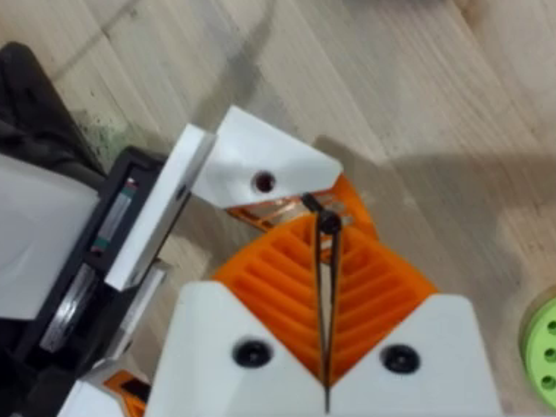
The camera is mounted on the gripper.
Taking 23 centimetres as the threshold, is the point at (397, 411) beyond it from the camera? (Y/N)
N
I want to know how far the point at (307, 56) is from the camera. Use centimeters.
38.6 centimetres
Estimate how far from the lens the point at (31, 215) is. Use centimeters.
19.1 centimetres
